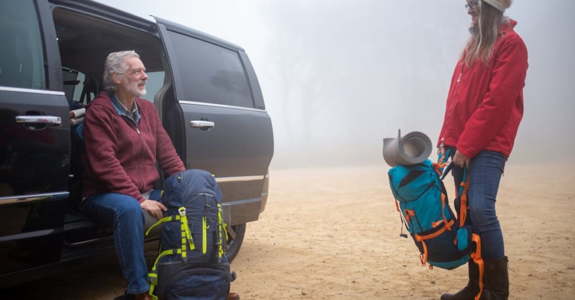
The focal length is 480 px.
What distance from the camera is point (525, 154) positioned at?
3009 centimetres

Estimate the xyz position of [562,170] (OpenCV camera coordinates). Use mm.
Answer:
(9050, 664, 15719)

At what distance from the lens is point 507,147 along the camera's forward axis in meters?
2.92

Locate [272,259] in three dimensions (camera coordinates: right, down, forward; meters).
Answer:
(-0.15, 1.07, 4.68)

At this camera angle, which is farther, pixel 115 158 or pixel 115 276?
pixel 115 276

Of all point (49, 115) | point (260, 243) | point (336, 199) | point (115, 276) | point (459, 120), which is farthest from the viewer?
point (336, 199)

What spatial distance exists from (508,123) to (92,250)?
269 cm

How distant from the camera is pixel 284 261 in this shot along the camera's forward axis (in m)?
4.56

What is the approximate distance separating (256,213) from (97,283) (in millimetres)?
1416

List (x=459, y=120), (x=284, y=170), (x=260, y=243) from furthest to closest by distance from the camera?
(x=284, y=170), (x=260, y=243), (x=459, y=120)

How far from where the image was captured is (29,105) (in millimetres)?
2539

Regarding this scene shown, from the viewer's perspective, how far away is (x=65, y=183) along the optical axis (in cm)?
273

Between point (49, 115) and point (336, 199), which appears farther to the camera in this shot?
point (336, 199)

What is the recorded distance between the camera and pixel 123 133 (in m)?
3.12

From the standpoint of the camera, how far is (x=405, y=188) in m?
3.00

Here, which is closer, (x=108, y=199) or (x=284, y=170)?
(x=108, y=199)

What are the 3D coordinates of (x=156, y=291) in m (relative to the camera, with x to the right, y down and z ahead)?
(-0.76, 0.82, 2.76)

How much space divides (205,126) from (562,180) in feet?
36.4

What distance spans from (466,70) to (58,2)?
2.59 metres

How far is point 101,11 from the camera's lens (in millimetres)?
3248

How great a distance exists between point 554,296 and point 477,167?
1.19m

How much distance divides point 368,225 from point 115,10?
447 cm

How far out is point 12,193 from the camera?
246 centimetres
